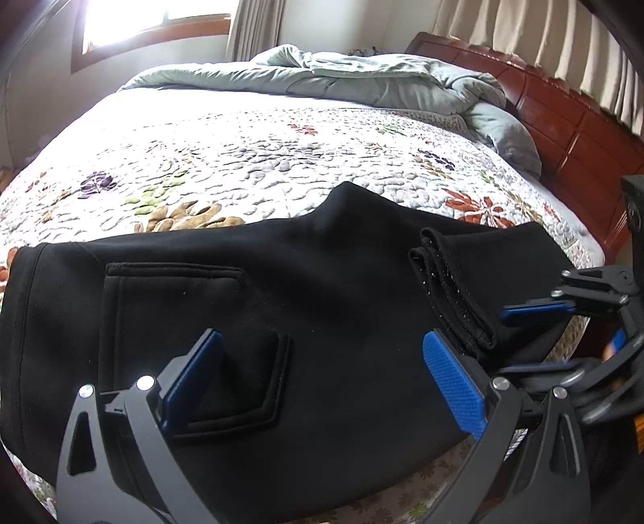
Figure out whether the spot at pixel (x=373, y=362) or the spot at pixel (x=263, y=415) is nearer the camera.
the spot at pixel (x=263, y=415)
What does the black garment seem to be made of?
It seems to be made of thick, smooth fabric.
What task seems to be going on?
Folding a black garment
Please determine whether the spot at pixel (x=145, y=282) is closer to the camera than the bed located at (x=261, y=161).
yep
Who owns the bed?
The photo can't show who owns the bed.
